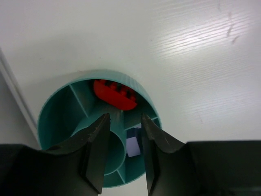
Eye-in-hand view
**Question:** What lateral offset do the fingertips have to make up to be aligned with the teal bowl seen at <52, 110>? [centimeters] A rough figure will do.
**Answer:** 10 cm to the left

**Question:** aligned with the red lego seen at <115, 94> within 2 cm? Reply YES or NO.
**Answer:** NO

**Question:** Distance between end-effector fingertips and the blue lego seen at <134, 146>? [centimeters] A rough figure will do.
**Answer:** 10 cm

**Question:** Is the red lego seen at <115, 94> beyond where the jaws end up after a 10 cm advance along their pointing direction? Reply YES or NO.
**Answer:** NO

